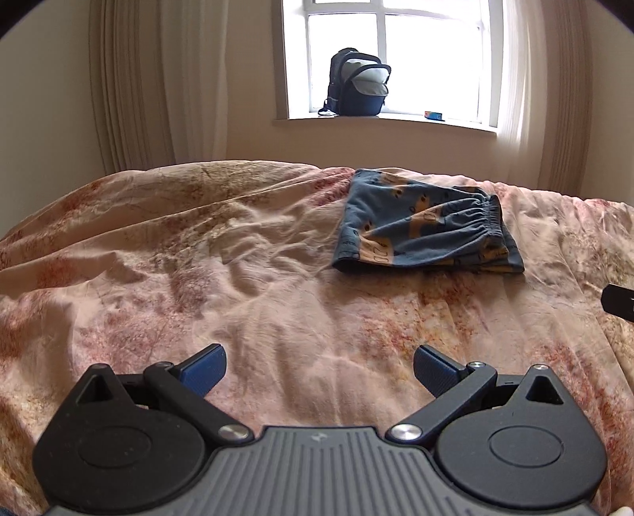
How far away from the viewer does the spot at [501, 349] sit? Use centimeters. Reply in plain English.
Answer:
The depth of the spot at [501, 349] is 22.1cm.
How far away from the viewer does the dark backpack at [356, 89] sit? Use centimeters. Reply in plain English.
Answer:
The depth of the dark backpack at [356, 89] is 146.8cm.
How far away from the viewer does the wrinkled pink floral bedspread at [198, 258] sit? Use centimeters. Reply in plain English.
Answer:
The depth of the wrinkled pink floral bedspread at [198, 258] is 34.8cm.
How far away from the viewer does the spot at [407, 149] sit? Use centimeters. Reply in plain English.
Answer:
The depth of the spot at [407, 149] is 156.2cm.
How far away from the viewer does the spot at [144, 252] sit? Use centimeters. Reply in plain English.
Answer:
The depth of the spot at [144, 252] is 37.1cm.
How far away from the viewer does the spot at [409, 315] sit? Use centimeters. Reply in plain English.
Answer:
The depth of the spot at [409, 315] is 26.4cm.
